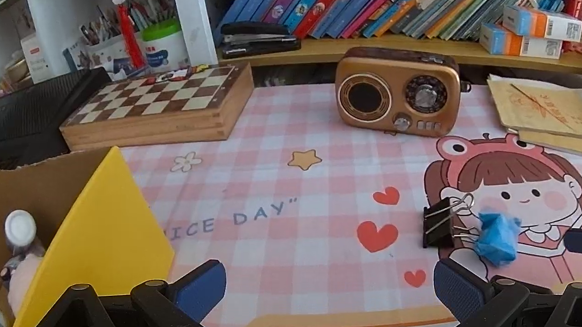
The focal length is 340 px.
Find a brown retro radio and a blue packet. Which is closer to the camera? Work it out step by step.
Brown retro radio: pixel (398, 91), depth ≈ 35.2 cm
Blue packet: pixel (496, 238), depth ≈ 23.8 cm
Comparison: 23.8 < 35.2
Answer: blue packet
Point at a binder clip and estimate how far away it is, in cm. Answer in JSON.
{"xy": [440, 227], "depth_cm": 26.9}
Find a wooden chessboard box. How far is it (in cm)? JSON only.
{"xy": [160, 109], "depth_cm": 38.5}
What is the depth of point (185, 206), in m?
0.32
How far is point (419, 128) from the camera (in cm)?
36.8
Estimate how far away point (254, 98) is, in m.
0.48
